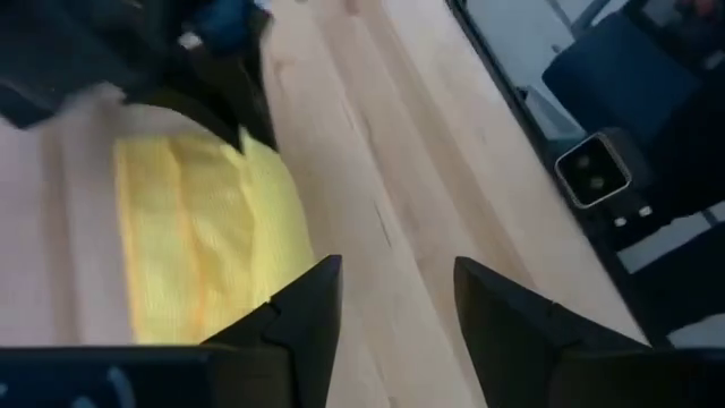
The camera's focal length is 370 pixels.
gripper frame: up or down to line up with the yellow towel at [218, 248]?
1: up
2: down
2: down

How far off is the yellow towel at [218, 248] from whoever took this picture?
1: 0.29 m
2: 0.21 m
2: 0.21 m

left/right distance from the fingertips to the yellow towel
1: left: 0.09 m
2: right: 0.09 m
1: left: 0.09 m

